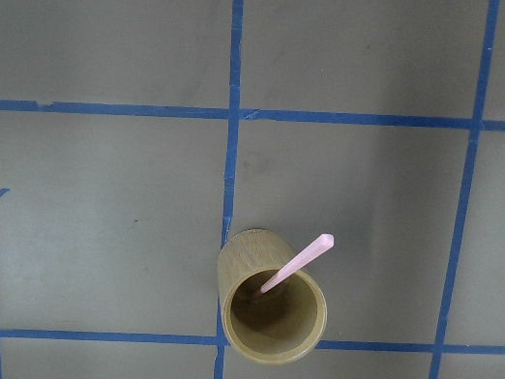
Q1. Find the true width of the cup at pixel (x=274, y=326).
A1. 7.8 centimeters.

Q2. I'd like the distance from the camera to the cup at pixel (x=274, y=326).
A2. 40.0 centimeters.

